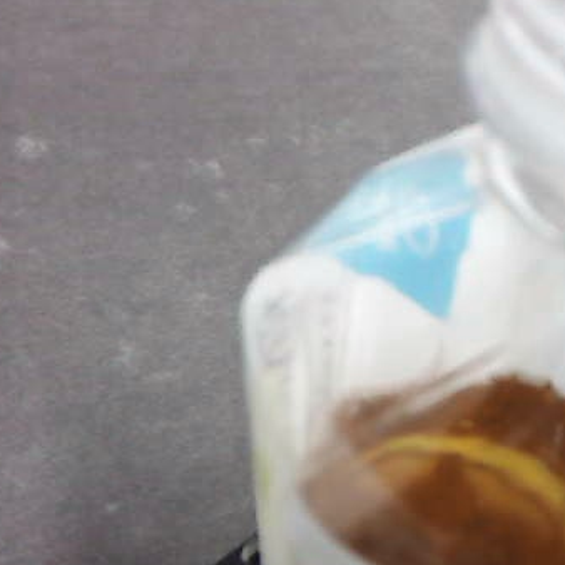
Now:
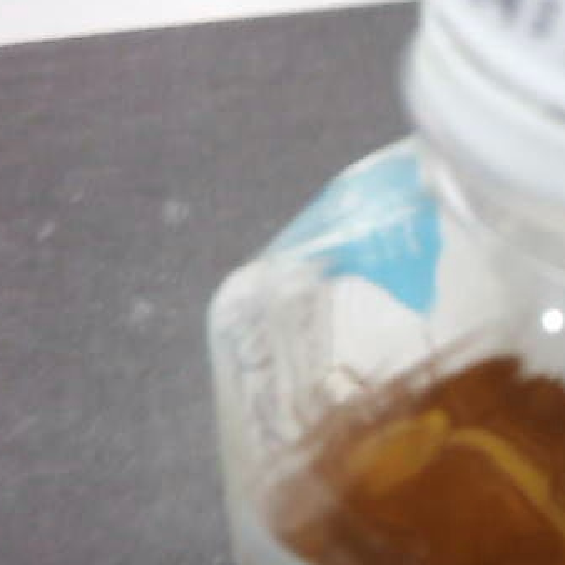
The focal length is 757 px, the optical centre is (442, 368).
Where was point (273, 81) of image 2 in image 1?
[137, 26]
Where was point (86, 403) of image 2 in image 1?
out of view
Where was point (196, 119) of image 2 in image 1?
[50, 56]
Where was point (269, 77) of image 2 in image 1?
[133, 22]
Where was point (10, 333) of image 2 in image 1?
out of view
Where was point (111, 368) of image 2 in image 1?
out of view
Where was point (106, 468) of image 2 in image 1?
out of view
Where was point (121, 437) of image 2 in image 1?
out of view
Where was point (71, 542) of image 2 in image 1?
out of view
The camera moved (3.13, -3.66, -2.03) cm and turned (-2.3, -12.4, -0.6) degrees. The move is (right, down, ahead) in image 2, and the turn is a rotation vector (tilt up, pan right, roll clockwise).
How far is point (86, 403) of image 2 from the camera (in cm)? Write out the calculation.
Same point in image 1: out of view, so can't triangulate
Estimated depth: about 32.4 cm
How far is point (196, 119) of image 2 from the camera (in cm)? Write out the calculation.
Same point in image 1: (50, 56)
Lens distortion: small
Without the rotation = (50, 56) rotated by (2.3, 12.4, 0.6) degrees = (238, 44)
Disparity in y = 44 - 119 = -75 px
Pixels from centre = 44 - 368 = -324 px
Depth = (focal length * move down - pixels from centre * move ahead) / disparity = (757 * (-3.66) - (-324) * (-2.03)) / (-75) = (-2770.62 - 657.72) / (-75) = -3428.34 / (-75) = 45.7 cm
